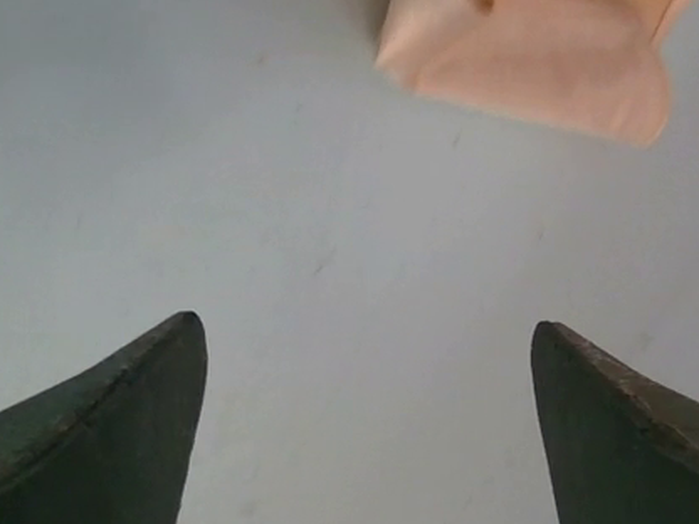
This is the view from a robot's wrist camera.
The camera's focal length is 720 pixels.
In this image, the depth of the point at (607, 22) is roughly 26.8 cm.
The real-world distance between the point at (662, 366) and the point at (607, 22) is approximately 24.4 cm.
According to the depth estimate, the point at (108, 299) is 19.0 cm from the camera.
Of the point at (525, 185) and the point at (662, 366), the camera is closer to the point at (525, 185).
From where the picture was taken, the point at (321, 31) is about 20.3 cm away.
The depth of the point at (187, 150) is 19.0 cm.
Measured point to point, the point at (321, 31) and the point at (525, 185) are 11.9 cm apart.
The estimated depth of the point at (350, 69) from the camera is 21.4 cm.
